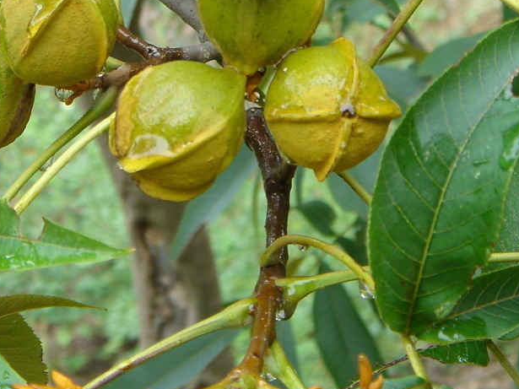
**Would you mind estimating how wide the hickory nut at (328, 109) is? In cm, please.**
2.8 cm.

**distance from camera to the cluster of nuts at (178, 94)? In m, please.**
0.253 m.

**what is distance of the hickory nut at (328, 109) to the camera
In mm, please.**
247 mm.

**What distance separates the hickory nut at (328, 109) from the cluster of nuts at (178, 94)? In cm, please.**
3.3 cm.

